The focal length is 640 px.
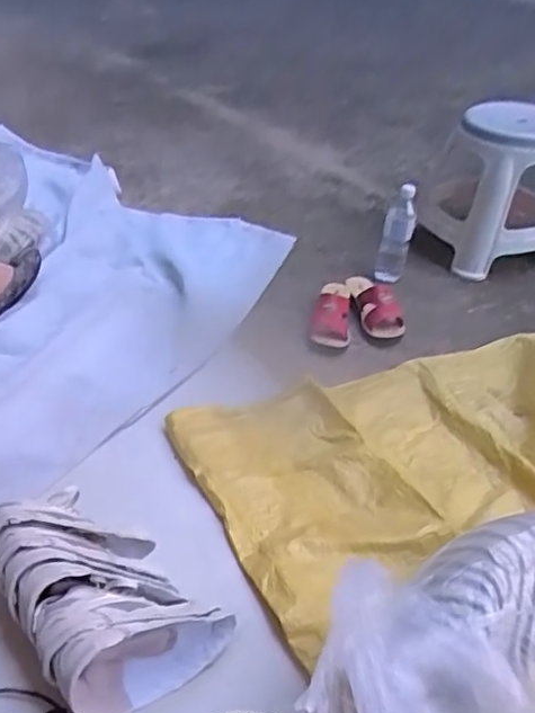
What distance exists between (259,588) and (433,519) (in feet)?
0.941

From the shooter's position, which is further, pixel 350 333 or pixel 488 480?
pixel 350 333

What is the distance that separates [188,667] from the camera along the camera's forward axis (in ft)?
2.533

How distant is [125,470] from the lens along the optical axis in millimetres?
1046

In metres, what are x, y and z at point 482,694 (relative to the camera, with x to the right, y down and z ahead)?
(0.211, 0.331, 0.609)

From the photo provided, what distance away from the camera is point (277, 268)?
1.689 m

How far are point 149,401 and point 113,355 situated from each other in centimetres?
17.7

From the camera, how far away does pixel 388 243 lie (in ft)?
5.287

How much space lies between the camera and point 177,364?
50.71 inches

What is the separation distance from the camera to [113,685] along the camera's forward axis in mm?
742

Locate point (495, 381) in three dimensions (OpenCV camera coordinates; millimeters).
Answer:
(432, 56, 1296)

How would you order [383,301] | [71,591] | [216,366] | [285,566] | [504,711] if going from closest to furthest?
[504,711] → [71,591] → [285,566] → [216,366] → [383,301]

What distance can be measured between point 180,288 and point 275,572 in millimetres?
804

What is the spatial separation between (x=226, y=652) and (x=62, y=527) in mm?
276

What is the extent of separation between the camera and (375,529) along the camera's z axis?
953 mm

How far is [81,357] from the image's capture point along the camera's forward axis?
1296 millimetres

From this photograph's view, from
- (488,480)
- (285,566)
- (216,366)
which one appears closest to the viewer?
(285,566)

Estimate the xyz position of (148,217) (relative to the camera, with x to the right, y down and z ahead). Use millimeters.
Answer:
(-320, -356, 1729)

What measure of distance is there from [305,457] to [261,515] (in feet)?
0.501

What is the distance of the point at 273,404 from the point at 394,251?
59.6cm

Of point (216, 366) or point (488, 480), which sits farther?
point (216, 366)

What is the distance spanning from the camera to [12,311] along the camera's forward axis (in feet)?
4.447

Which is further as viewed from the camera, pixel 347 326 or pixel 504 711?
pixel 347 326
